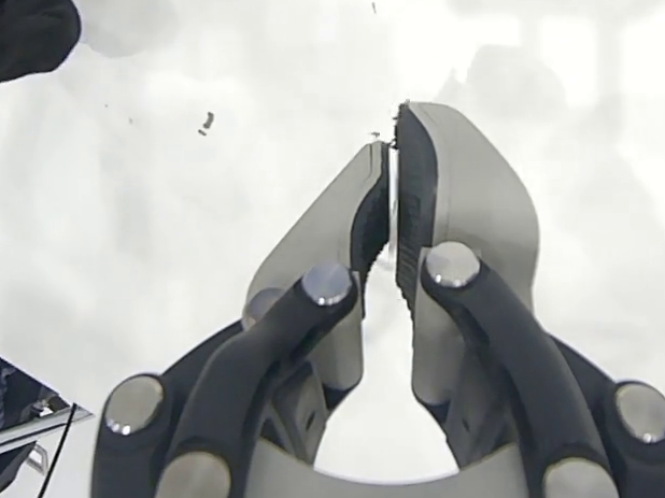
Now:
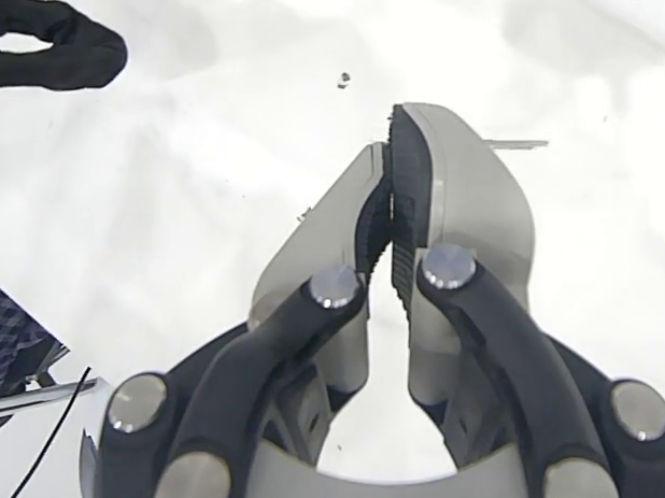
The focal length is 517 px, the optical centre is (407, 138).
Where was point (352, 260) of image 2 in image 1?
on the gripper
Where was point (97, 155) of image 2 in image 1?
out of view
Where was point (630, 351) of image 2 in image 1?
out of view
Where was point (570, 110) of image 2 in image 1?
out of view
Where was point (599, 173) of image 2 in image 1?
out of view
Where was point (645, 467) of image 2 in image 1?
on the gripper
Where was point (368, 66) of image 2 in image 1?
out of view
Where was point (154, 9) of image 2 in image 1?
out of view
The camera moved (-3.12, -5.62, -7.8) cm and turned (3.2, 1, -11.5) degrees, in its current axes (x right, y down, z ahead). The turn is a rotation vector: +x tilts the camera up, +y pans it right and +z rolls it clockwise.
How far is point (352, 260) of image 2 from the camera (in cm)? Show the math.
In image 1: it moves with the camera, so can't triangulate
Depth ≈ 9.6 cm
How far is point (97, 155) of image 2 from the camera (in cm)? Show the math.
In image 1: out of view, so can't triangulate
Depth ≈ 35.4 cm
